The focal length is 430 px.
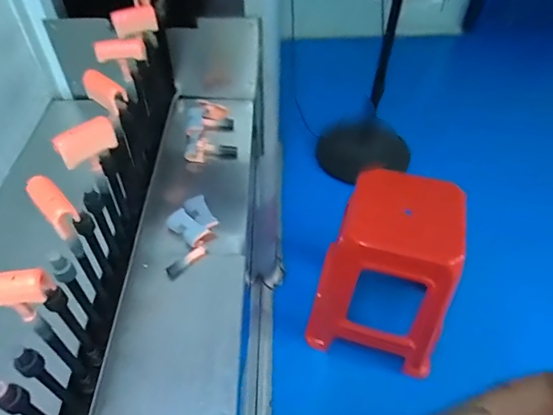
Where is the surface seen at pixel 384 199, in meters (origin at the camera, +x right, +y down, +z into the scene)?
(0.300, -0.024, 1.240)

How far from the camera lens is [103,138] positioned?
1.857ft

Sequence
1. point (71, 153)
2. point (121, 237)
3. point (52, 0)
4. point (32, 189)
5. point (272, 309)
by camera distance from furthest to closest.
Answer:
point (272, 309) > point (52, 0) > point (121, 237) > point (71, 153) > point (32, 189)

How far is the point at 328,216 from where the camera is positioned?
1851mm

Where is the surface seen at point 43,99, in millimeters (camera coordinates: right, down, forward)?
(-579, -267, 1035)

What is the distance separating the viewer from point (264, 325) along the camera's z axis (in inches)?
59.85

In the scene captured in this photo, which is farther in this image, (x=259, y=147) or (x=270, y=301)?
(x=270, y=301)

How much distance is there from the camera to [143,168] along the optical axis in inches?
32.08

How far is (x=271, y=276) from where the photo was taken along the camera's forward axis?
169.8 centimetres

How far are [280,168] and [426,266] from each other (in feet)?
2.642

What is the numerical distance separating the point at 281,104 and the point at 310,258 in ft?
2.086

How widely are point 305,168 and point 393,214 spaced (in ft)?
2.502

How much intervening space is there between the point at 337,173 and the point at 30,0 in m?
1.498

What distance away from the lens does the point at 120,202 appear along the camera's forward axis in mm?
695

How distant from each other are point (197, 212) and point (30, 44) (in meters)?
0.580

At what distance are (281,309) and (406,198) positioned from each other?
2.334 ft

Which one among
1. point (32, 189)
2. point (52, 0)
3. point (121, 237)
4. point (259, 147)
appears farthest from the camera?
point (259, 147)

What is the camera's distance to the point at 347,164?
2085mm

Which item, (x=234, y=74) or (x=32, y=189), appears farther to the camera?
(x=234, y=74)

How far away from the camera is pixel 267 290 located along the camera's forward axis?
163.9cm

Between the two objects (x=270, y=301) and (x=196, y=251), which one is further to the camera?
(x=270, y=301)

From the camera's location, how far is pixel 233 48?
3.155 ft

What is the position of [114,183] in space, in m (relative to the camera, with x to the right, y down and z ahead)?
(-0.260, -0.039, 0.676)
